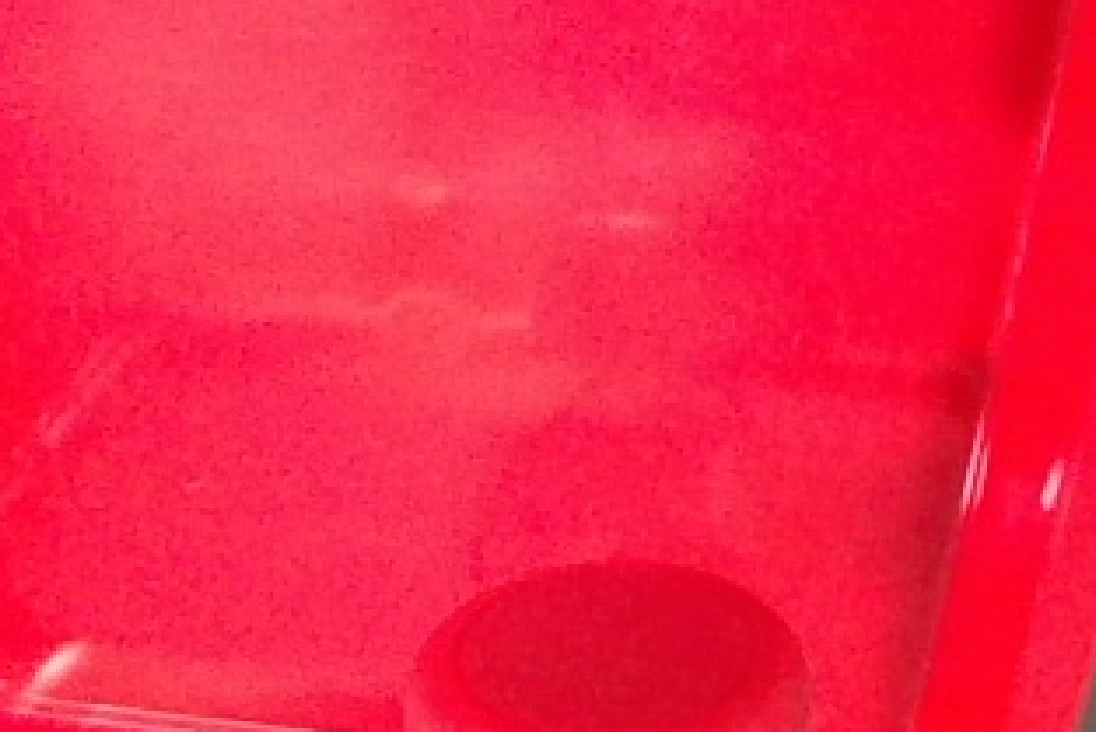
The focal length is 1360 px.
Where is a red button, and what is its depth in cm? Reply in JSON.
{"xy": [604, 712], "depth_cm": 12.7}
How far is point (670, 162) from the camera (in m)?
0.24
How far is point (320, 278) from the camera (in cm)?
25.3
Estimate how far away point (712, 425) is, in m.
0.26
